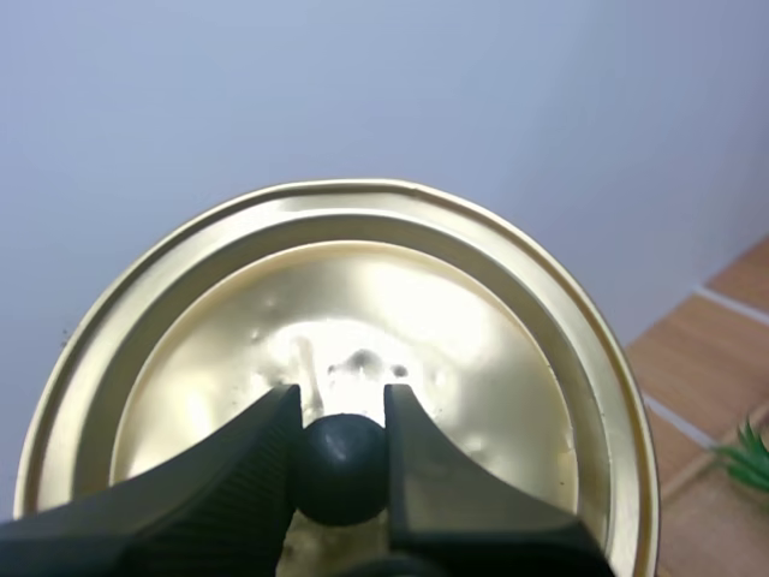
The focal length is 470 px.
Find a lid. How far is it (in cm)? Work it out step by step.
Pixel: (343, 289)
Endpoints: (74, 334), (637, 391)
Span in pixels = √((637 − 74)² + (391 − 334)²) = 566 px
Actual span ≈ 16.9 cm
Depth = focal length × actual span / span in pixels = 470 × 16.9 / 566 = 14.0 cm
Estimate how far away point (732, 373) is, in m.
0.459
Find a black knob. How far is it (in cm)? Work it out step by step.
Pixel: (340, 451)
Endpoints: (339, 415), (339, 525)
Span in pixels = 525 − 415 = 110 px
Actual span ≈ 2.6 cm
Depth = focal length × actual span / span in pixels = 470 × 2.6 / 110 = 11.1 cm
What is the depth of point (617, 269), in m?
0.512
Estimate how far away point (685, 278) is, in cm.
56.4
